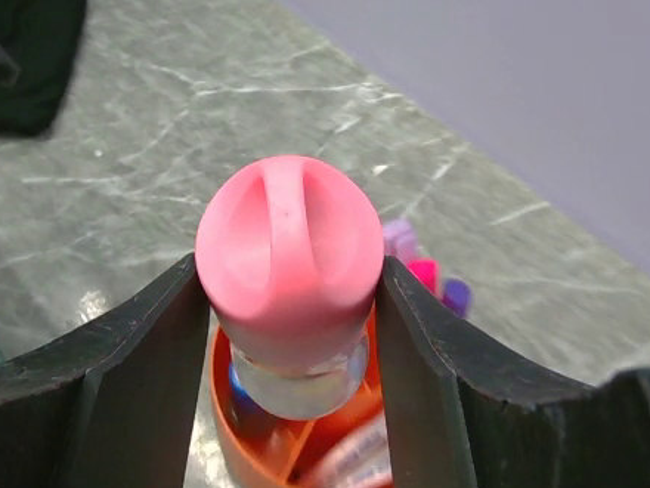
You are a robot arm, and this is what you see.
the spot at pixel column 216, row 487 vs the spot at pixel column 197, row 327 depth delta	24.9 centimeters
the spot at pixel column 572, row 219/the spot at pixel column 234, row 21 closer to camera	the spot at pixel column 572, row 219
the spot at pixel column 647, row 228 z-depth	47.2 centimeters
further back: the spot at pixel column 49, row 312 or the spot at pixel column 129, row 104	the spot at pixel column 129, row 104
